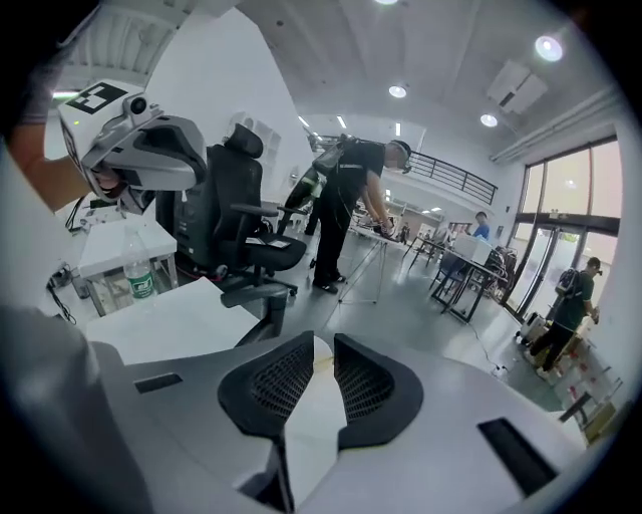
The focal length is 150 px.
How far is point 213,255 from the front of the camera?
1048 millimetres

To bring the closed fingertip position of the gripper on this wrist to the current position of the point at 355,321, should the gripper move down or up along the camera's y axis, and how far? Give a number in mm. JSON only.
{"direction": "down", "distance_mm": 501}

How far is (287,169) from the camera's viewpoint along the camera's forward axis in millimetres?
3164

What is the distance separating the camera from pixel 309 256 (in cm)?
226.8

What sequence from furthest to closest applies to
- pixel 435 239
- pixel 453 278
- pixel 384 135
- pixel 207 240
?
pixel 384 135, pixel 435 239, pixel 453 278, pixel 207 240

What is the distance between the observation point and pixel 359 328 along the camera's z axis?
115.2cm

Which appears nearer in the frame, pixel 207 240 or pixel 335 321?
pixel 207 240

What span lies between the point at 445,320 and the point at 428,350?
0.795m

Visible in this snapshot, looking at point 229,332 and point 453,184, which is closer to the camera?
point 229,332

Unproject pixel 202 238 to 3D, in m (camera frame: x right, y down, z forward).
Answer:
(-0.821, -0.126, 0.874)

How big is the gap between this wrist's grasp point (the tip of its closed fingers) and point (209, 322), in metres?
0.369

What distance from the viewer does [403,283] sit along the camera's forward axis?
227.2cm

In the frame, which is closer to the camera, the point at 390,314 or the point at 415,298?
the point at 390,314

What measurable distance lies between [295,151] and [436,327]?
426.1 cm

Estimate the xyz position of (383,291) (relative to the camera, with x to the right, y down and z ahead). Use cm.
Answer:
(78.8, 44.9, 184.9)

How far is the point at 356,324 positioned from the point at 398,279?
1581mm

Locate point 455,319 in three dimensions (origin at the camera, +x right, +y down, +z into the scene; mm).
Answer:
(1831, 864, 1593)

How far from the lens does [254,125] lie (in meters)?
1.870

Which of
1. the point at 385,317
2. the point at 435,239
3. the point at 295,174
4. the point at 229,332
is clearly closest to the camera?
the point at 229,332

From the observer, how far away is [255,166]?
1042mm

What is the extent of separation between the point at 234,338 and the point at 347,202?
1.119 meters

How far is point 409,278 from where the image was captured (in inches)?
101.87

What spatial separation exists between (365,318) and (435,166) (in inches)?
241.33

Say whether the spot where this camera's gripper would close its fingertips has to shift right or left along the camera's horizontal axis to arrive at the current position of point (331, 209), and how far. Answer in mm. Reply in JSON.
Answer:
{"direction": "right", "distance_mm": 80}

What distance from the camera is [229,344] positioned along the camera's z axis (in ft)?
0.935

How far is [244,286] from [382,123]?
7.212m

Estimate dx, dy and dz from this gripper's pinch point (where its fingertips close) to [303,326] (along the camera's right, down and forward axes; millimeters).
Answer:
(-130, 451, 925)
